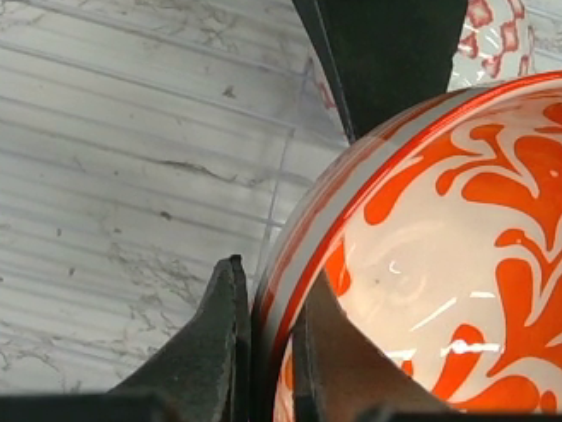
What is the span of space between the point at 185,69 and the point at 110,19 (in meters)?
0.055

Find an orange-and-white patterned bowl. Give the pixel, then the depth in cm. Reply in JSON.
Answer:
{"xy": [515, 241], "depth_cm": 16.8}

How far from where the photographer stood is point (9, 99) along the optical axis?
1.249 feet

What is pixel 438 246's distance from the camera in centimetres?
16.4

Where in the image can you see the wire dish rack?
[70, 122]

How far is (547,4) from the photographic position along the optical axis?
0.463 m

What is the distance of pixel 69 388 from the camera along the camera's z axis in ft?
1.162

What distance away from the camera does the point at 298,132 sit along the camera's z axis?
0.408 m

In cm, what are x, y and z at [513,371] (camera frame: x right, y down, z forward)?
(5.9, 4.1, 17.0)

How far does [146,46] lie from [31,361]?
191 mm

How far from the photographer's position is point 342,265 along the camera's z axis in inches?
5.91

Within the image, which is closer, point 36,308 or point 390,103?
point 390,103

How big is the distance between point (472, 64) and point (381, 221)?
6.97 inches

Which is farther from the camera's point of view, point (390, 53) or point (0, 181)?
point (0, 181)

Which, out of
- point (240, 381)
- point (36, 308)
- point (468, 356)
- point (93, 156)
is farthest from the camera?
point (93, 156)

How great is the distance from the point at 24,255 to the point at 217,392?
31.5 centimetres

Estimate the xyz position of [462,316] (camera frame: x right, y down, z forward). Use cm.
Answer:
(4.5, 2.6, 16.8)

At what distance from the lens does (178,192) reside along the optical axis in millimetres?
387

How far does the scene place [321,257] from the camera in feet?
0.359
